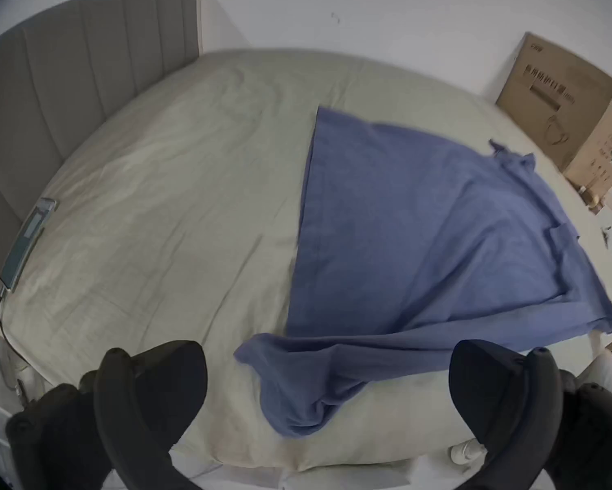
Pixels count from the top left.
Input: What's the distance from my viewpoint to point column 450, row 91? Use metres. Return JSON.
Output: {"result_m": 0.669}
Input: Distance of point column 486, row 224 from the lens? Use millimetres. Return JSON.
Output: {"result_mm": 247}
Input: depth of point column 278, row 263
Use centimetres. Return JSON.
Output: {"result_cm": 21.4}
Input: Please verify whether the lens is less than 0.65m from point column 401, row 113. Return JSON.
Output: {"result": true}
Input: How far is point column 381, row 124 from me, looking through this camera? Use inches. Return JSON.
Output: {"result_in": 14.5}
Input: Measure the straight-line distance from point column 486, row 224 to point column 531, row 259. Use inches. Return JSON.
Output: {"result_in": 3.8}
